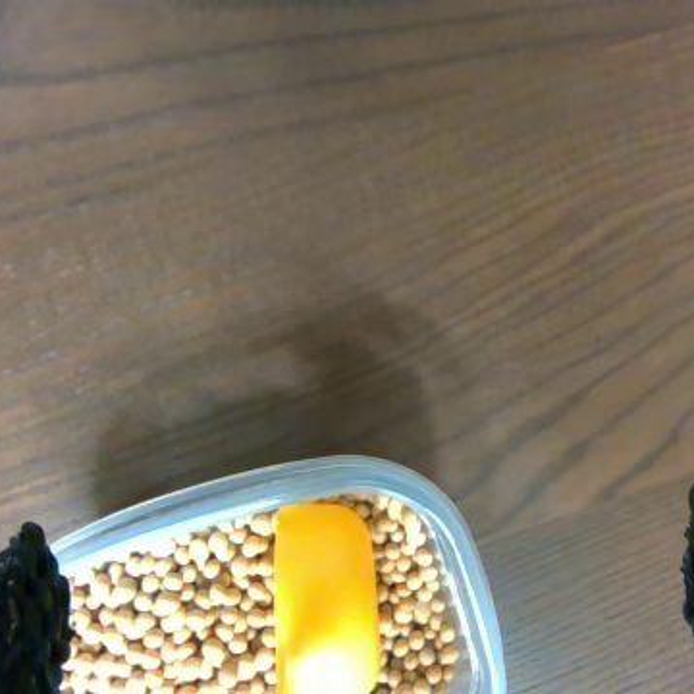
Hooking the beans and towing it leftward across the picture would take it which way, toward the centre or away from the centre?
away from the centre
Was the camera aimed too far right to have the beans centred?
yes
